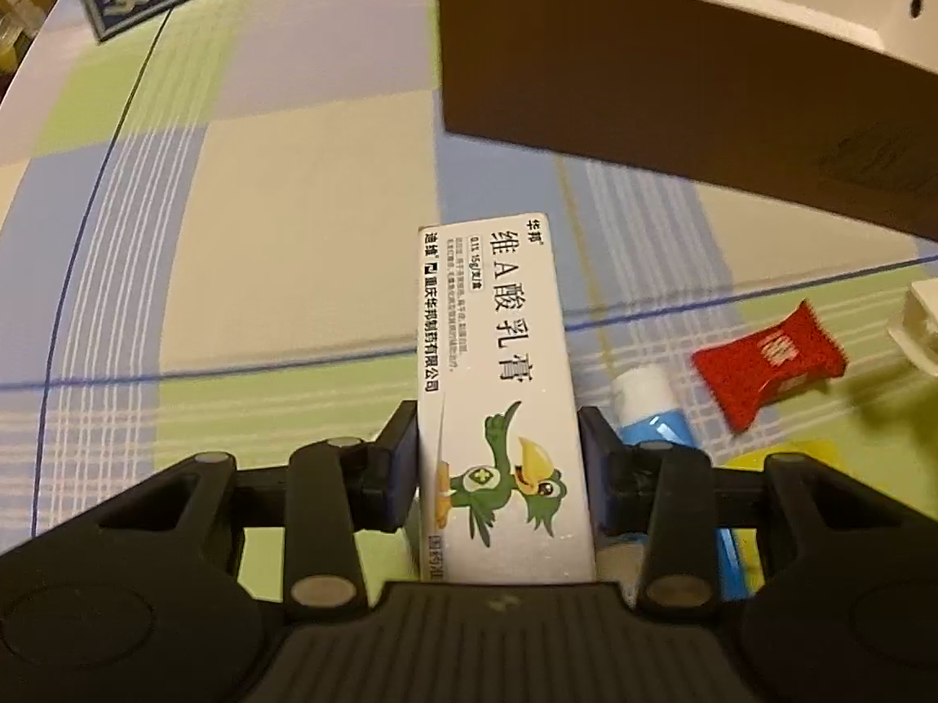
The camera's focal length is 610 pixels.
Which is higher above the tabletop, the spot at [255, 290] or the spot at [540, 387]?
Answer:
Of the spot at [255, 290] and the spot at [540, 387], the spot at [540, 387] is higher.
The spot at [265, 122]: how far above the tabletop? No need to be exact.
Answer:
Relative to the tabletop, the height of the spot at [265, 122] is 0 cm.
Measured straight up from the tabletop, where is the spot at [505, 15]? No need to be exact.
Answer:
Relative to the tabletop, the height of the spot at [505, 15] is 9 cm.
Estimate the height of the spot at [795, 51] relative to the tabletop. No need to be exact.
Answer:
Measured up from the tabletop, the spot at [795, 51] is at 11 cm.
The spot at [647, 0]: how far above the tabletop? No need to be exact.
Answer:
The spot at [647, 0] is 11 cm above the tabletop.
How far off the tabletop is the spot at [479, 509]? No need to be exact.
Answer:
Relative to the tabletop, the height of the spot at [479, 509] is 12 cm.
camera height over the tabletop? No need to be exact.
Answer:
The camera is 26 cm above the tabletop.
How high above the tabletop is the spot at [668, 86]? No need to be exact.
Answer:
Relative to the tabletop, the height of the spot at [668, 86] is 7 cm.
